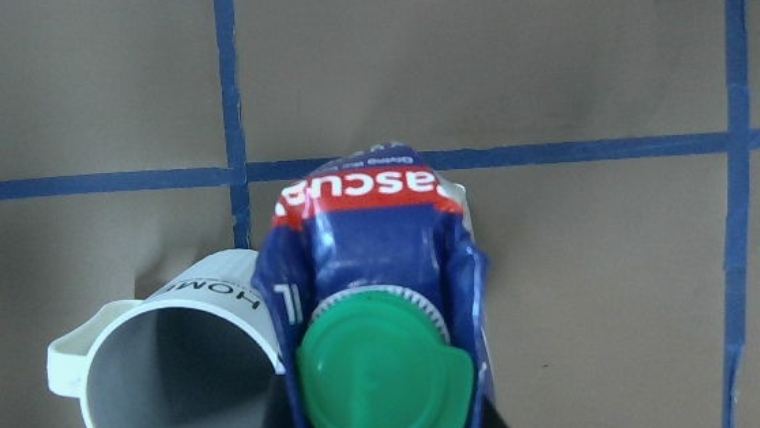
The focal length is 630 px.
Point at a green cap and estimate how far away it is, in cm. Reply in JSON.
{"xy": [386, 389], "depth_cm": 12.6}
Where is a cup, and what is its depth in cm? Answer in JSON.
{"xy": [168, 371], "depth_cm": 31.5}
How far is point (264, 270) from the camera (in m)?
0.135
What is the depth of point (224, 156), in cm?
32.8
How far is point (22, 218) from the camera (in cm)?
34.3
